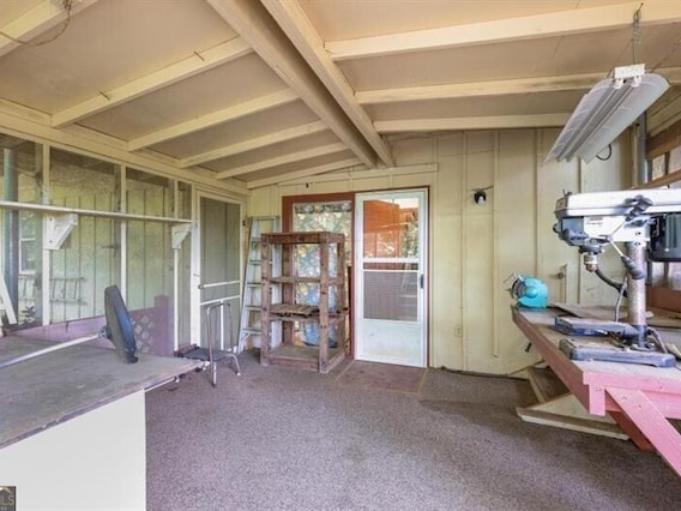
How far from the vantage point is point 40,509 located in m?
1.03

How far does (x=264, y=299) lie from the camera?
3997 mm

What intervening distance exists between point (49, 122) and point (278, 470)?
112 inches

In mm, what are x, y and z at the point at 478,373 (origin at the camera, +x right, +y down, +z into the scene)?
(1493, 1280, 3798)

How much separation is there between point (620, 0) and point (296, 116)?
2014 millimetres

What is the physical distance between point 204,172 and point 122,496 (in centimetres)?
330

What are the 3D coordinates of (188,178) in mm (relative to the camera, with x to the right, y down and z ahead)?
(-1659, -844, 3666)

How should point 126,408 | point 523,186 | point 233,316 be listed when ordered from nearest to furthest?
1. point 126,408
2. point 523,186
3. point 233,316

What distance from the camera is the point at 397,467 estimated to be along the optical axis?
2117mm

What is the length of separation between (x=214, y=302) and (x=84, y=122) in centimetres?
224

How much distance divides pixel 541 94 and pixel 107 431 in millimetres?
3210

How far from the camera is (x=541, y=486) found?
1974 millimetres

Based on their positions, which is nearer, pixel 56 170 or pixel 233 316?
pixel 56 170

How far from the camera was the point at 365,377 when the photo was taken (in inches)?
143

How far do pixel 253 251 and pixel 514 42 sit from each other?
361 centimetres

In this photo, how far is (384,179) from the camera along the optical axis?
4.19 meters

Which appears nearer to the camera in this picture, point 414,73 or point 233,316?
point 414,73

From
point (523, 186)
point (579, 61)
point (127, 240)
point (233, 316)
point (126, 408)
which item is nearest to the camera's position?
point (126, 408)

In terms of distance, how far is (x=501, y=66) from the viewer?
7.13 feet

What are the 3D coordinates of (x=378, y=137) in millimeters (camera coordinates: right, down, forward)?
(339, -1082, 3160)

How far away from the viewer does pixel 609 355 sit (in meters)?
1.20

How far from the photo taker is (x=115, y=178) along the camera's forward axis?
115 inches
